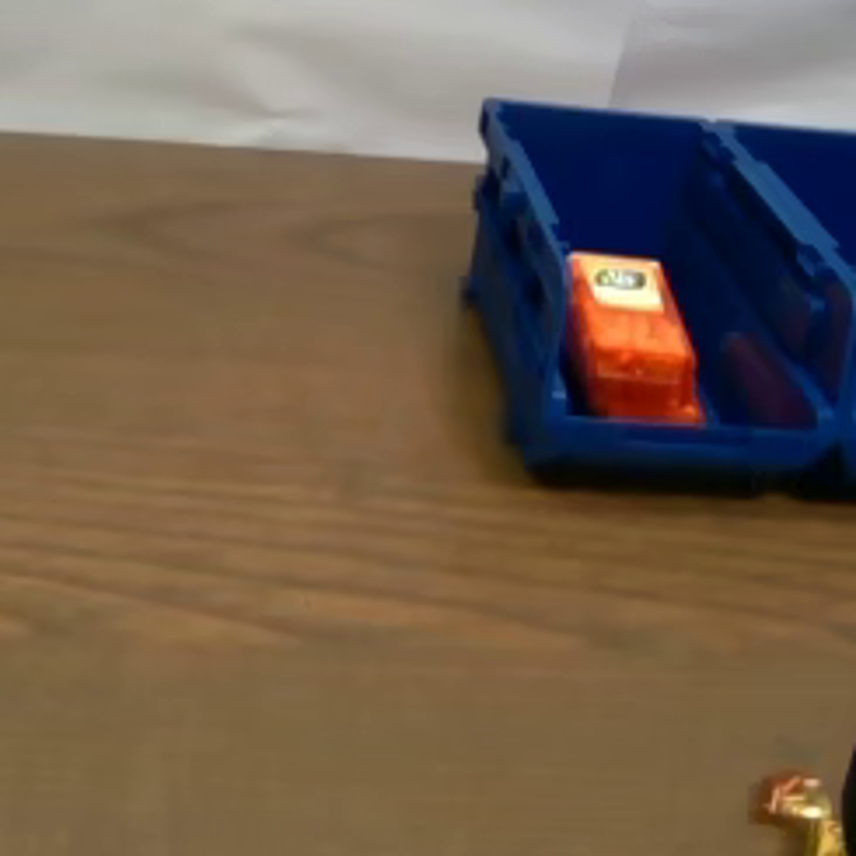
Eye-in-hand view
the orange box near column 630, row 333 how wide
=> 1.6in
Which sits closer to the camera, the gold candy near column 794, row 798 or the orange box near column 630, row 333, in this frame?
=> the gold candy
